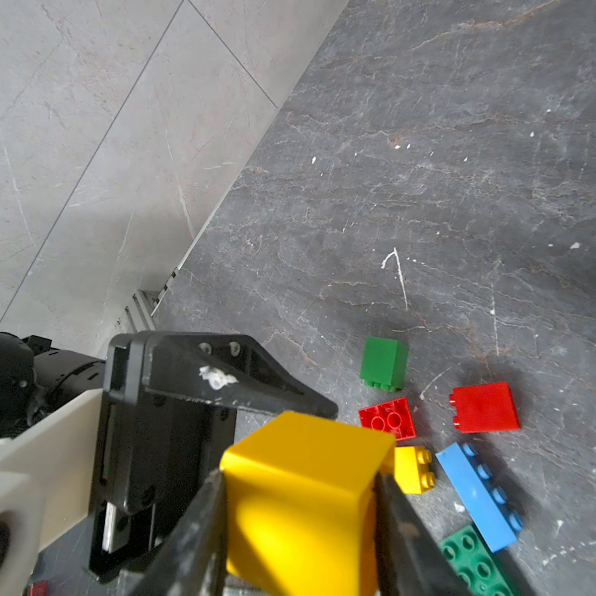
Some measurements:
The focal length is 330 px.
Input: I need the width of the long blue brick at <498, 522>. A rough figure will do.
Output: 1 in
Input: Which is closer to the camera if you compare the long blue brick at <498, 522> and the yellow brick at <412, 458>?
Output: The long blue brick
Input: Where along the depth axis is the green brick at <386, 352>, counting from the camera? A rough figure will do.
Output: 12 in
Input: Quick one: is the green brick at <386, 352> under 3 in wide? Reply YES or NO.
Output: YES
